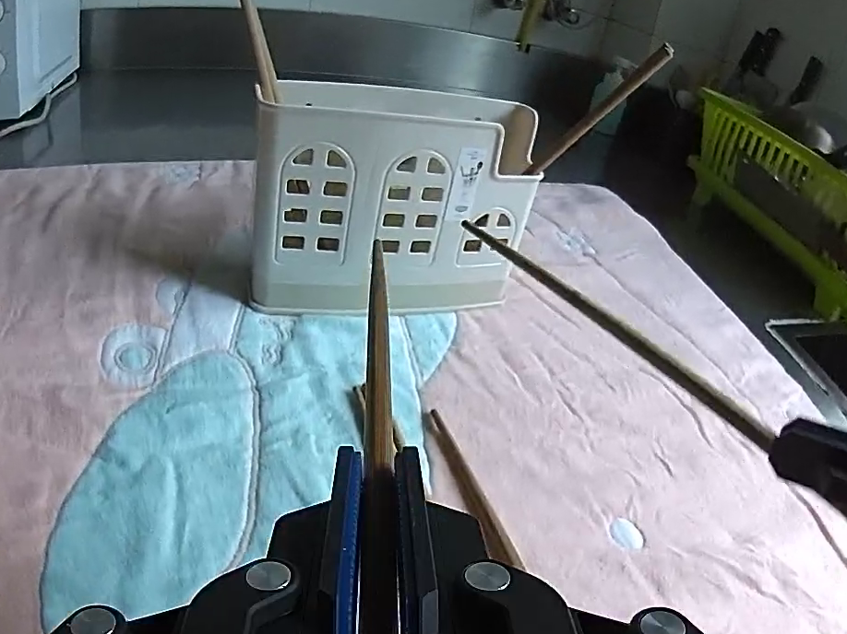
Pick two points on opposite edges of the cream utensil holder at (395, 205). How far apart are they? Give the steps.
Actual span ≈ 15.7 cm
Edge pixels: (394, 311), (401, 88)
Span in the image = √((401 − 394)² + (311 − 88)²) = 223 px
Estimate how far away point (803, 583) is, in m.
0.250
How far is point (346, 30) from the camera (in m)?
1.004
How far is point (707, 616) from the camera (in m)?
0.235
